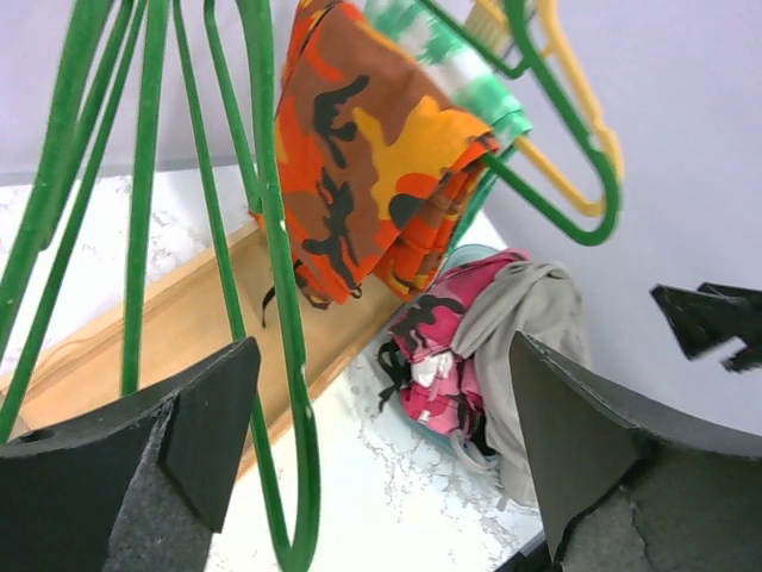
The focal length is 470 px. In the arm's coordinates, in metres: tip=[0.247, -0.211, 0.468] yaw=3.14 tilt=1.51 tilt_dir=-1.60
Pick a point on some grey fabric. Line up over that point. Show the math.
Grey fabric: pixel (532, 298)
Going straight down, the gripper lands at: (221, 540)
Error right in the image ≈ 0.281 m
Error up in the image ≈ 0.237 m
Image right, in the arm's axes = (cos(yaw), sin(yaw)) = (cos(3.14), sin(3.14)) = (-1.000, 0.002)
Image up, in the arm's axes = (-sin(yaw), cos(yaw)) = (-0.002, -1.000)
Move = error right × image right + error up × image up = 0.281 × (-1.000, 0.002) + 0.237 × (-0.002, -1.000) = (-0.281, -0.236) m
Goal = tip + move = (0.247, -0.211) + (-0.281, -0.236) = (-0.034, -0.447) m
Length of the move = √((-0.281)² + (-0.236)²) = 0.367 m
Lined up already (within 0.02 m)? 0.367 ≥ 0.02, so no
